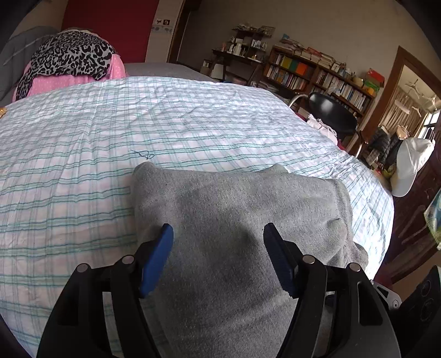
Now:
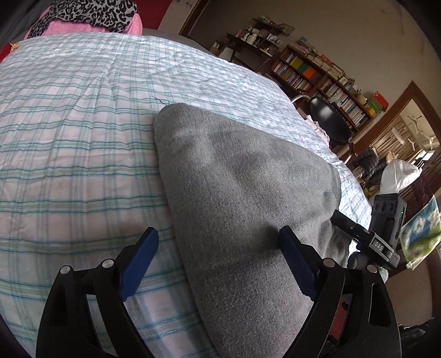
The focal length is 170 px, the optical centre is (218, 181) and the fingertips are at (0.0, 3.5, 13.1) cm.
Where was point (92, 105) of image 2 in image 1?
[75, 175]
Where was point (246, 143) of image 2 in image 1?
[216, 199]
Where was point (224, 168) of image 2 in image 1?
[192, 238]
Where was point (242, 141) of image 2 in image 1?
[211, 198]
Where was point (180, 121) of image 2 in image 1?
[145, 189]
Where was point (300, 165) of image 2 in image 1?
[289, 206]
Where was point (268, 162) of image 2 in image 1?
[243, 219]
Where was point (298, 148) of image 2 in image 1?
[288, 181]
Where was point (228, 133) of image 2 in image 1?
[195, 192]
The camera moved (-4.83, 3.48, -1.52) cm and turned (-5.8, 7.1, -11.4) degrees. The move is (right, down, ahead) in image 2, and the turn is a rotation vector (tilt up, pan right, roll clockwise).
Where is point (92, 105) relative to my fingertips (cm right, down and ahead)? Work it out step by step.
In image 1: (75, 175)
Lens distortion: too large to triangulate
Depth by eye ~ 16.5 cm
Right of the camera ~ -17.1 cm
Down from the camera ~ -10.3 cm
From the fingertips = (right, down, depth) - fingertips = (-17.1, -10.3, 16.5) - (0.0, 3.5, 13.1) = (-17.1, -13.8, 3.4) cm
Is that point where the fingertips would close? no
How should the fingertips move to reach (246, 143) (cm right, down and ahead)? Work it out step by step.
In image 1: (216, 199)
Lens distortion: small
Corrected for the turn = (216, 199) rotated by (5.8, -7.1, 11.4) degrees = (193, 179)
Shift in x = 193 - 246 = -53 px
Pixels from centre = 193 - 218 = -25 px
Depth = (focal length * move right - pixels from centre * move ahead) / shift = (170 * (-4.83) - (-25) * (-1.52)) / (-53) = (-821.1 - 38) / (-53) = -859.1 / (-53) = 16.2 cm
Right of the camera ~ 2.8 cm
Down from the camera ~ -3.8 cm
From the fingertips = (right, down, depth) - fingertips = (2.8, -3.8, 16.2) - (0.0, 3.5, 13.1) = (2.8, -7.3, 3.1) cm
Is that point where the fingertips would close? no
